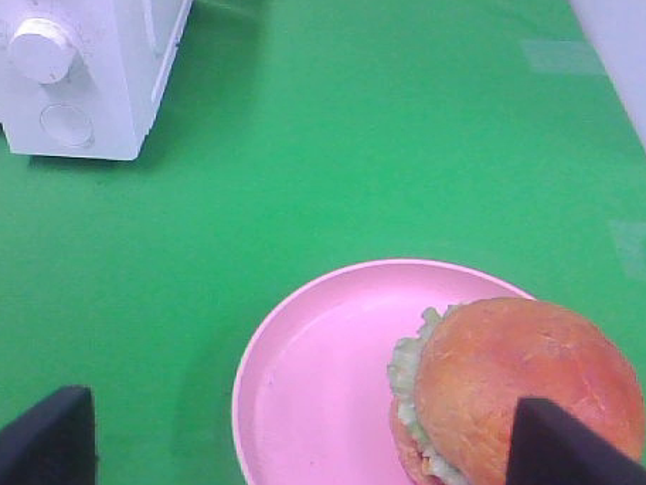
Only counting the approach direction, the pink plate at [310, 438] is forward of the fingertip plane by 8.7 in.
